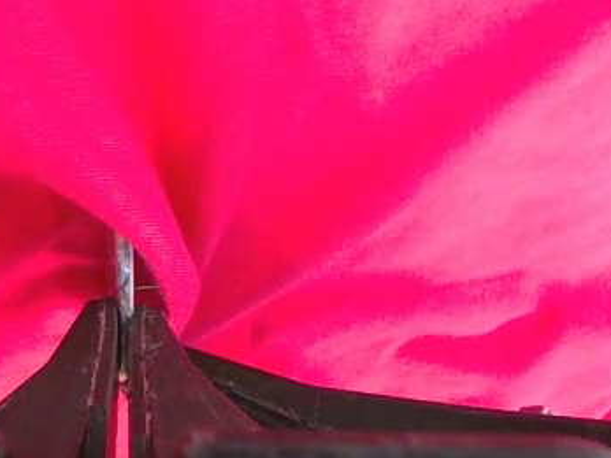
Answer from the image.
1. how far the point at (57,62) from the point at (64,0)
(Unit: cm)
roughly 1.2 cm
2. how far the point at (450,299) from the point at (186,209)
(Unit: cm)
roughly 11.8 cm
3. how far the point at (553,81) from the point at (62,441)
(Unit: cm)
roughly 20.3 cm
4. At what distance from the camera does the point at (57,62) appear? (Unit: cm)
roughly 13.8 cm
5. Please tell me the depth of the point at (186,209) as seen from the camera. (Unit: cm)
roughly 17.3 cm
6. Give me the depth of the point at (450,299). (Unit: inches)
roughly 10.3 in
